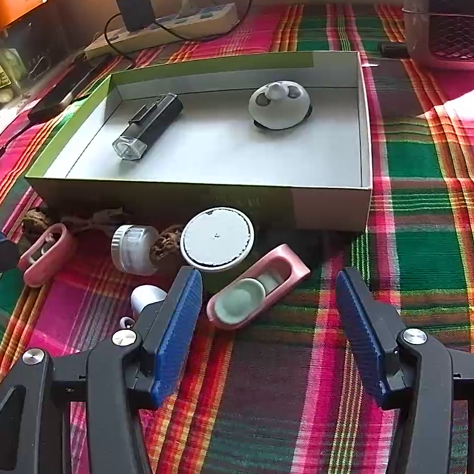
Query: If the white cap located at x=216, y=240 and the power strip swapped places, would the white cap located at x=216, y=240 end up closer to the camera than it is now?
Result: no
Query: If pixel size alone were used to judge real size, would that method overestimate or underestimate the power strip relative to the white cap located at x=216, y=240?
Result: underestimate
